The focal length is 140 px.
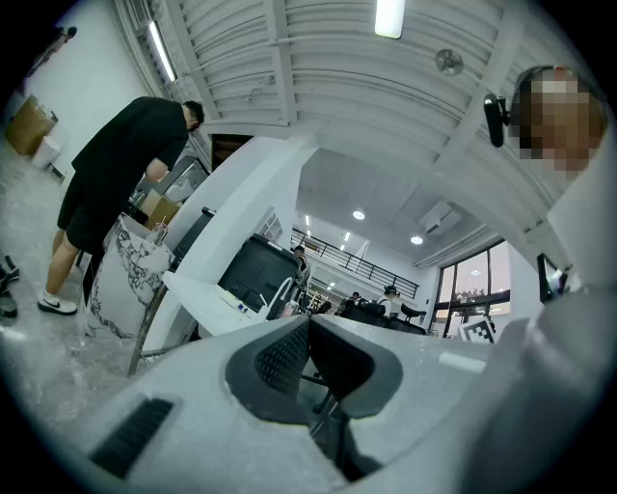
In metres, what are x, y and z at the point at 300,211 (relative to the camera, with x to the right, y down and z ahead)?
(-0.400, -1.473, 6.737)

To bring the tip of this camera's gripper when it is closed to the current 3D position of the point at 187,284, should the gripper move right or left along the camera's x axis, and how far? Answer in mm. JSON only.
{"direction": "left", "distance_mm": 669}

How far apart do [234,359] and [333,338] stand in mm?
55

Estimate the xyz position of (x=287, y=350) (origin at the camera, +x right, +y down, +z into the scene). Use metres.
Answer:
(-0.013, 0.066, 0.076)

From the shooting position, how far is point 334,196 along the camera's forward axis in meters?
5.829

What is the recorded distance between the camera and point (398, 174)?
1448 millimetres

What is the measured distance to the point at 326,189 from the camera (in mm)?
5615

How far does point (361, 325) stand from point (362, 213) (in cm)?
659.8

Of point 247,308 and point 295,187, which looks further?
point 295,187

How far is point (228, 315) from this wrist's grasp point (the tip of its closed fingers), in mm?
791

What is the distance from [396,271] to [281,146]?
7.541m

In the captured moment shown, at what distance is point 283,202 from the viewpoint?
10.194ft

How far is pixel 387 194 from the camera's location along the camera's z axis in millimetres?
4762

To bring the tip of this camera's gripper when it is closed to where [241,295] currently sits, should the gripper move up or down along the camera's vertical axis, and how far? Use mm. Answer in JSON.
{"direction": "down", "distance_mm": 370}

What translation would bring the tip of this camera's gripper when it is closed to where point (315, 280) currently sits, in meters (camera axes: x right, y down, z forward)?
(0.317, 1.698, 6.577)

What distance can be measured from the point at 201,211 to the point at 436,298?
8.415m

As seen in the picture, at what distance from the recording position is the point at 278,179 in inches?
48.16

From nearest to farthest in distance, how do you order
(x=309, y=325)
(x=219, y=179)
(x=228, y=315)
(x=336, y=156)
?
(x=309, y=325) → (x=228, y=315) → (x=219, y=179) → (x=336, y=156)

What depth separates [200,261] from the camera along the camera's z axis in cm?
85.4

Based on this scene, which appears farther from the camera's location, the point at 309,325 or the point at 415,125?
the point at 415,125

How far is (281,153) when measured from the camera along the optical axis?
1.247m

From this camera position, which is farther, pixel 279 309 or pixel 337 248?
pixel 337 248

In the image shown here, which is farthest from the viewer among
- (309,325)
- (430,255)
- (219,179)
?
(430,255)

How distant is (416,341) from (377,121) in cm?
194.0

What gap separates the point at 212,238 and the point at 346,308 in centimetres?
164.2

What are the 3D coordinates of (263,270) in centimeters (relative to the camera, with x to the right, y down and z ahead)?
(-37.4, 22.9, 116.4)

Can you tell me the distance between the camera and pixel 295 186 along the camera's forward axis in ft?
11.466
